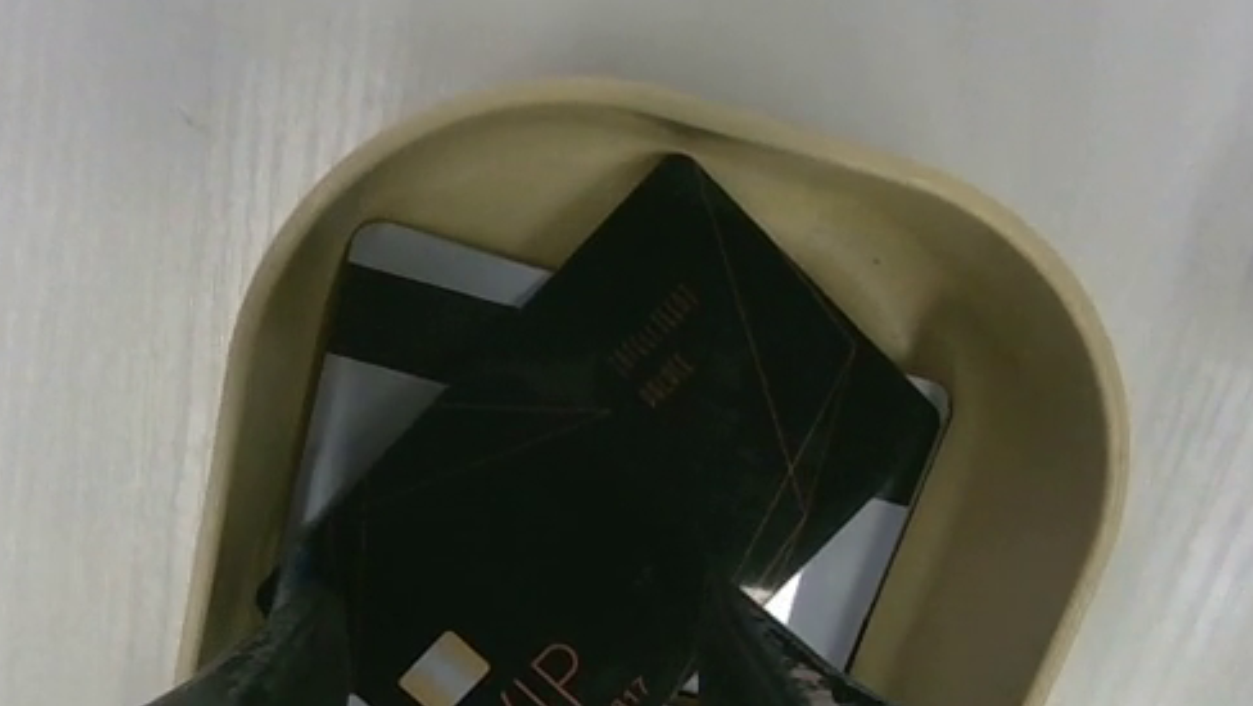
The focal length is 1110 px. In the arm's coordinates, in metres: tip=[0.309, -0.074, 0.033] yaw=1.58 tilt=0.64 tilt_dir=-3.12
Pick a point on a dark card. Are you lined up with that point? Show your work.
Dark card: at (671, 424)
Going straight down, the gripper lands at: (519, 610)
Offset right in the picture ≈ 0.020 m
Offset up in the picture ≈ 0.025 m
Picture right, in the arm's axes = (cos(yaw), sin(yaw)) = (cos(1.58), sin(1.58)) = (-0.009, 1.000)
Picture up, in the arm's axes = (-sin(yaw), cos(yaw)) = (-1.000, -0.009)
Move = offset right × picture right + offset up × picture up = 0.020 × (-0.009, 1.000) + 0.025 × (-1.000, -0.009) = (-0.025, 0.020) m
Goal = tip + move = (0.309, -0.074) + (-0.025, 0.020) = (0.284, -0.054) m
Length of the move = √((-0.025)² + 0.020²) = 0.032 m
Lined up (within 0.02 m)? 0.032 ≥ 0.02, so no
